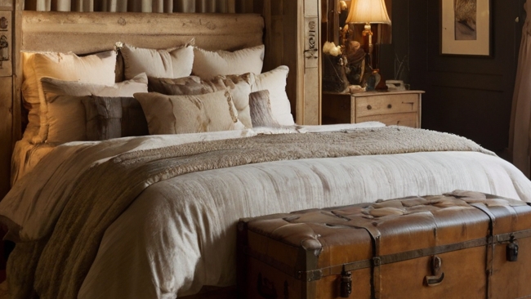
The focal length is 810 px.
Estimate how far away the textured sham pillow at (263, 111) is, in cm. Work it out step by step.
Endpoints: (264, 89), (264, 127)
Actual span ≈ 22.6 cm
Apparent span = 127 - 89 = 38 px
Depth = focal length × actual span / apparent span = 810 × 22.6 / 38 = 481.7 cm
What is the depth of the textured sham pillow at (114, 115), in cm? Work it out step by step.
Endpoints: (85, 118), (145, 118)
Actual span ≈ 32.2 cm
Apparent span = 145 - 85 = 60 px
Depth = focal length × actual span / apparent span = 810 × 32.2 / 60 = 434.7 cm
